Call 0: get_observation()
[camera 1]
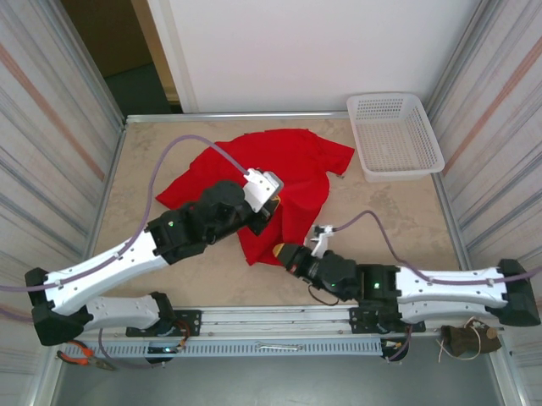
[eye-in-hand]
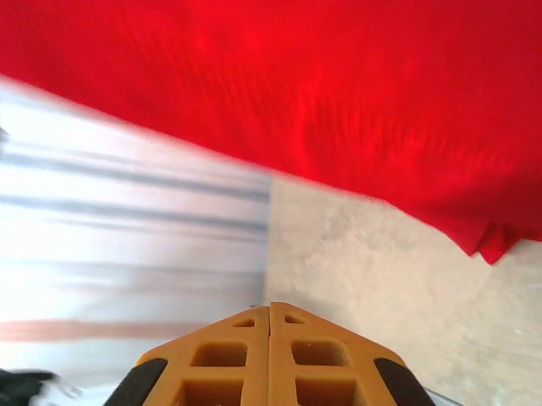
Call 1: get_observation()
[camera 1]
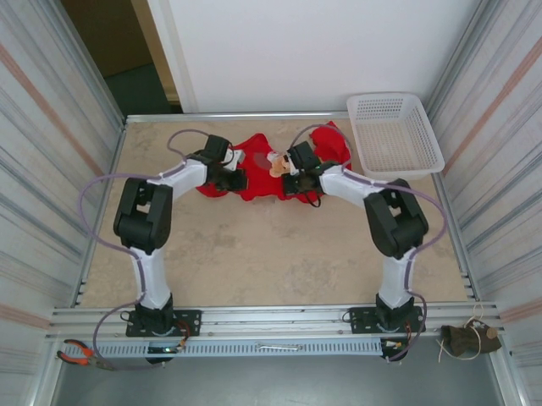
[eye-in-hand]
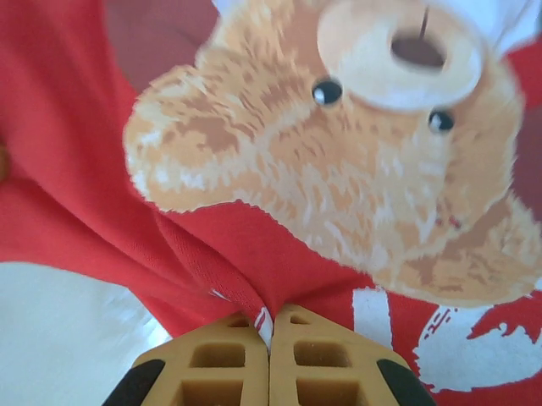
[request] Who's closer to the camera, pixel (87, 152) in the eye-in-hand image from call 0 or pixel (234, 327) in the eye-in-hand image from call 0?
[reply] When pixel (87, 152) in the eye-in-hand image from call 0 and pixel (234, 327) in the eye-in-hand image from call 0 are compared by distance to the camera, the closer is pixel (234, 327) in the eye-in-hand image from call 0.
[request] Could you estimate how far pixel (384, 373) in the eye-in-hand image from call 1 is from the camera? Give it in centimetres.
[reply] In camera coordinates, pixel (384, 373) in the eye-in-hand image from call 1 has a depth of 5.9 cm.
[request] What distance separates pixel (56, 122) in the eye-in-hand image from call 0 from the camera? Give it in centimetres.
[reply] As far as I can tell, pixel (56, 122) in the eye-in-hand image from call 0 is 63.9 cm from the camera.
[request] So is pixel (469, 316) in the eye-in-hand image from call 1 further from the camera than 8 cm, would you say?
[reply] yes
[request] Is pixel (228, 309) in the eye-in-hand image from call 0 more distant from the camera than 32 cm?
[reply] yes
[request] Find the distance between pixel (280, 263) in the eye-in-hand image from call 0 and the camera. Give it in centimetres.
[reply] The z-distance from the camera to pixel (280, 263) in the eye-in-hand image from call 0 is 61.8 cm.
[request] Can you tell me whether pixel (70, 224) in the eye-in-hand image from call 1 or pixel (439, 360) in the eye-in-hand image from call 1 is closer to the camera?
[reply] From the camera's viewpoint, the closer of pixel (70, 224) in the eye-in-hand image from call 1 and pixel (439, 360) in the eye-in-hand image from call 1 is pixel (439, 360) in the eye-in-hand image from call 1.
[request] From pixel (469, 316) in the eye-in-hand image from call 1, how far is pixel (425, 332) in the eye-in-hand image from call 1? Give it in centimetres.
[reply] The 3D distance between pixel (469, 316) in the eye-in-hand image from call 1 and pixel (425, 332) in the eye-in-hand image from call 1 comes to 1.6 cm.
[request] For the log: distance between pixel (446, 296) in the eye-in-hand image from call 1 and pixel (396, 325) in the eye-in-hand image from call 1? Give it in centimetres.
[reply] Pixel (446, 296) in the eye-in-hand image from call 1 and pixel (396, 325) in the eye-in-hand image from call 1 are 1.9 cm apart.
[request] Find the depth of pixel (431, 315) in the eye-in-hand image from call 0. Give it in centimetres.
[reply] The estimated depth of pixel (431, 315) in the eye-in-hand image from call 0 from the camera is 29.7 cm.
